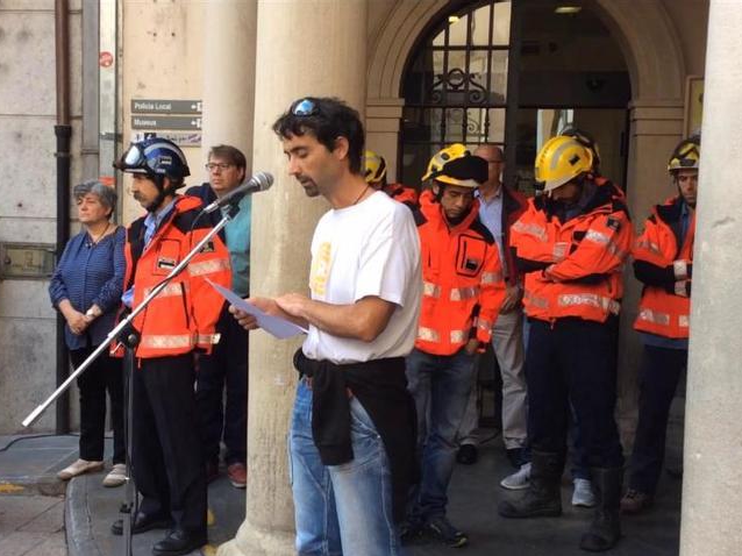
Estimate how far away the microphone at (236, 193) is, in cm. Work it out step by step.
Edge pixels: (204, 208), (274, 179)
True size across the line of sight: about 28.3 cm
Size in pixels = sqrt((274 - 204)^2 + (208 - 179)^2) = 76 px
Focal length: about 940 px
Depth = focal length * true size / size in pixels = 940 * 28.3 / 76 = 350.0 cm
